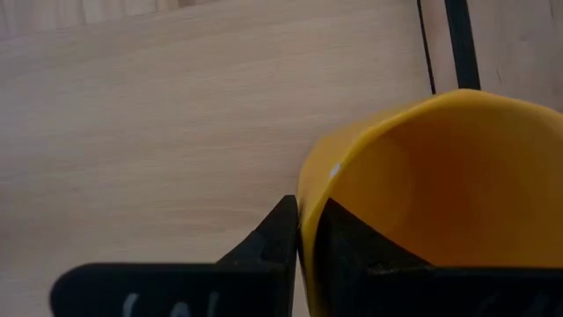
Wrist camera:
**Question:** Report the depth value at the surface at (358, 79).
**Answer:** Its depth is about 181 mm.

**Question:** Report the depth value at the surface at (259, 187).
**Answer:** Its depth is about 181 mm.

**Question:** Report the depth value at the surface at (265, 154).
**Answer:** Its depth is about 182 mm.

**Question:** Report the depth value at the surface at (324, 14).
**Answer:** Its depth is about 184 mm.

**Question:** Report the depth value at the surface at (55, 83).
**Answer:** Its depth is about 186 mm.

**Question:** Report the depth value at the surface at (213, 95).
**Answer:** Its depth is about 184 mm.

